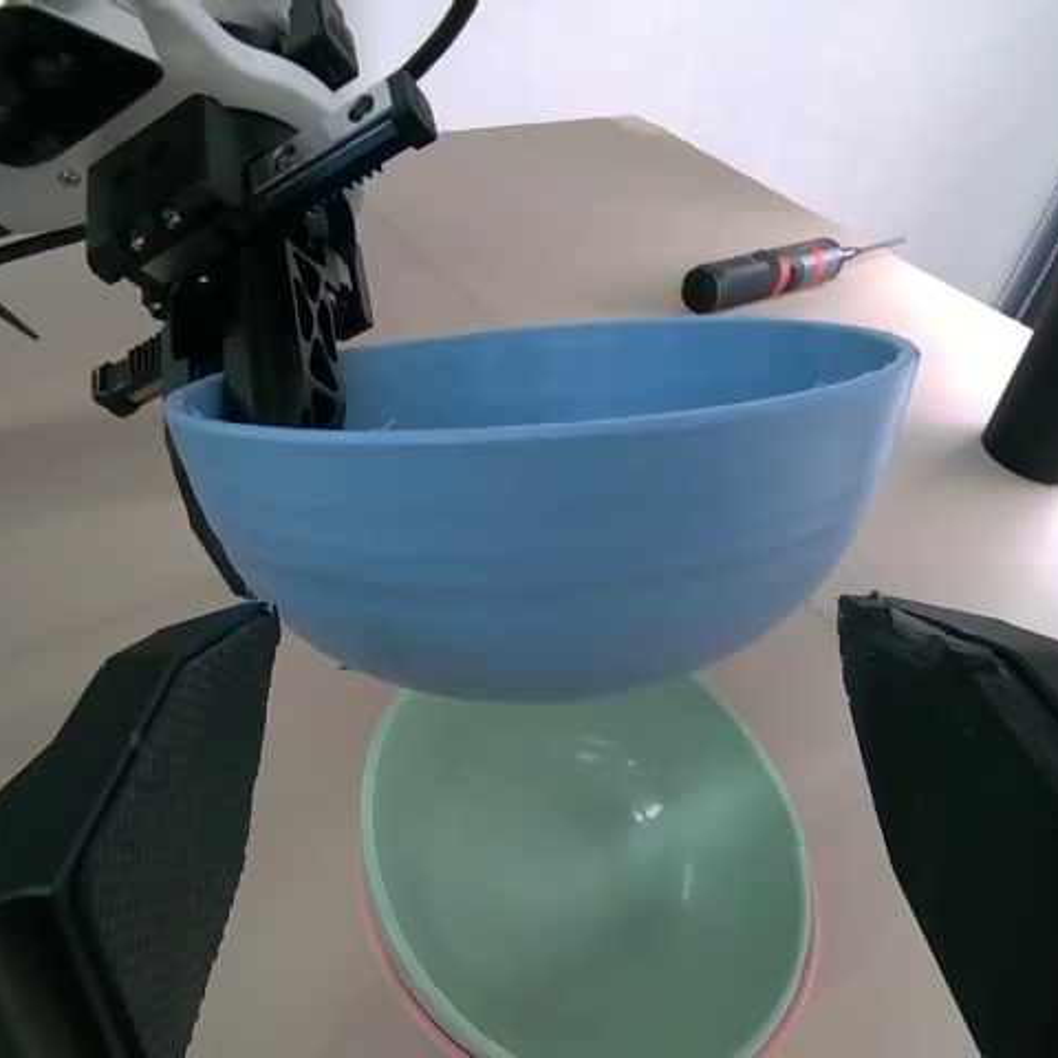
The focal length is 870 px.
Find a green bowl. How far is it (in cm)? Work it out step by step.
Position in the image: (587, 876)
Opposite edges: (366, 884), (804, 863)
Apparent size = sqrt((804 - 366)^2 + (884 - 863)^2) = 439 px
True size: about 12.8 cm
Distance = focal length * true size / apparent size = 870 * 12.8 / 439 = 25.4 cm
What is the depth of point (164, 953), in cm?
6.9
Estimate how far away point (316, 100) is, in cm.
19.0
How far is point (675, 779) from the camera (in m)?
0.29
